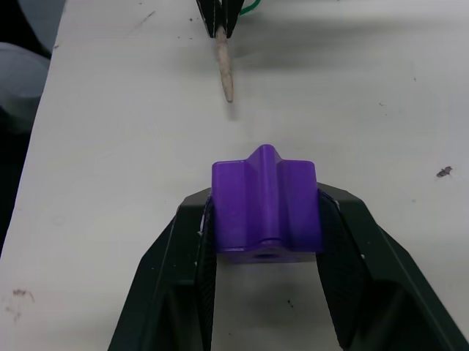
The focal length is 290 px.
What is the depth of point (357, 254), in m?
0.06
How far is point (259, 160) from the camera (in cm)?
8.2
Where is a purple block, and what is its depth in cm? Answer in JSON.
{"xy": [264, 194], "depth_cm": 7.8}
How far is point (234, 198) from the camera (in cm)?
8.4
